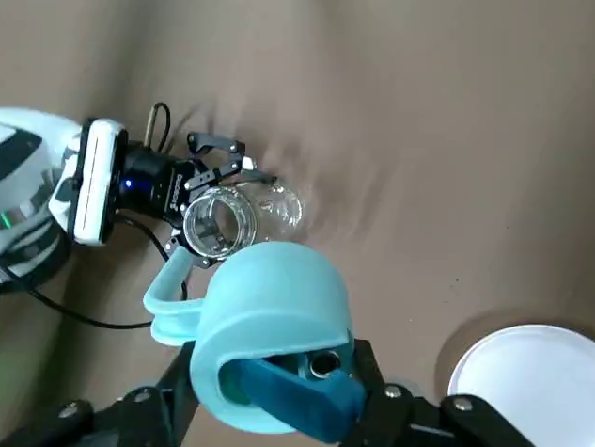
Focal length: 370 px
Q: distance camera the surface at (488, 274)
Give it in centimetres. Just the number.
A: 41.2
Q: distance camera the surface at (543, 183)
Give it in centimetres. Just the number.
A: 39.3
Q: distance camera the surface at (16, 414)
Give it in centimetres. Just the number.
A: 58.7
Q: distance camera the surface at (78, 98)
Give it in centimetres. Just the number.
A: 52.1
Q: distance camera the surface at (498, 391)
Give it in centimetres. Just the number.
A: 41.3
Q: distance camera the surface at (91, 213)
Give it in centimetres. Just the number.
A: 35.7
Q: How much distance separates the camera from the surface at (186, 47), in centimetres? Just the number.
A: 47.8
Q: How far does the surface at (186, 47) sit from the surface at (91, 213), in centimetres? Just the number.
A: 25.9
